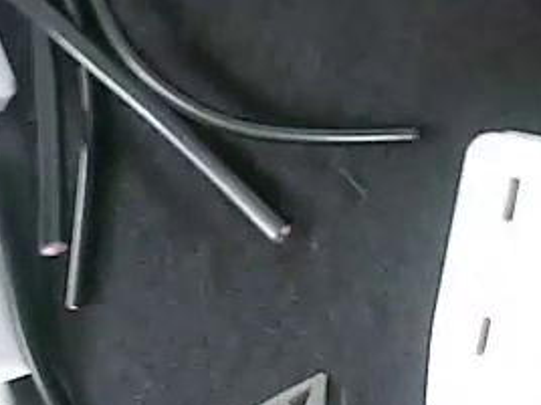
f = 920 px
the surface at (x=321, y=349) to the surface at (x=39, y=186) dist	2.6 in
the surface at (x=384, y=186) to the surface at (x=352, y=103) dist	0.6 in
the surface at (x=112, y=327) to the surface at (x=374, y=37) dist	3.1 in
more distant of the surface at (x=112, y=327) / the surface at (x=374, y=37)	The surface at (x=112, y=327)
